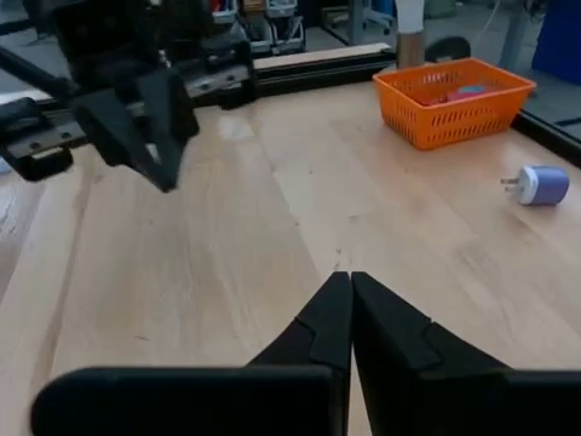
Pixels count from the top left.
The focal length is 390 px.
Prompt: Find the depth of the purple plug adapter at [539, 187]. [centimetres] No need to be exact. Tell me briefly.
Response: About 33 cm.

Prompt: The spot at [575, 87] is how far from the camera? [centimetres] No need to be exact. Tell me briefly.
Response: Around 263 cm.

Prompt: What's the depth of the spot at [105, 326] in this frame? [centimetres] No need to be exact. Tell me briefly.
Response: Close to 28 cm.

